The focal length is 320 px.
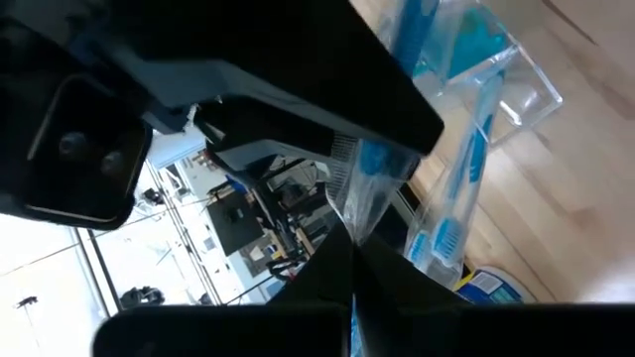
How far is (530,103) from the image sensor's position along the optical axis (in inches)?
12.34

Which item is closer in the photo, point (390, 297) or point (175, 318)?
point (175, 318)

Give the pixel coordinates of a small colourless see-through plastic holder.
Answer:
[516, 84]

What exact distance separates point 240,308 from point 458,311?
1.02 inches

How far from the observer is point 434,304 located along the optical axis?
57 mm

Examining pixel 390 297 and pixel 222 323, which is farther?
pixel 390 297

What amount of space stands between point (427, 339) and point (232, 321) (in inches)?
1.17

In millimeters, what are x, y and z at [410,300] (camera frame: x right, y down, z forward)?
(17, 22, 59)

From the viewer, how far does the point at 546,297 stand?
1.328 ft

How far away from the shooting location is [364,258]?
81 mm

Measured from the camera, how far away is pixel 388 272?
71 mm

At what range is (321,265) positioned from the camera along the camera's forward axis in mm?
74

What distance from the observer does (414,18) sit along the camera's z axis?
103mm

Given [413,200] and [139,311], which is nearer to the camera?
[139,311]

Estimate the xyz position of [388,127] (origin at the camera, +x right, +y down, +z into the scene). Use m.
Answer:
(0.018, -0.015, 0.087)

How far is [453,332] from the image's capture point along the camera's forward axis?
40mm

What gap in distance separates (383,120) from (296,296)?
0.051m

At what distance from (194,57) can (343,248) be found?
6.1 cm
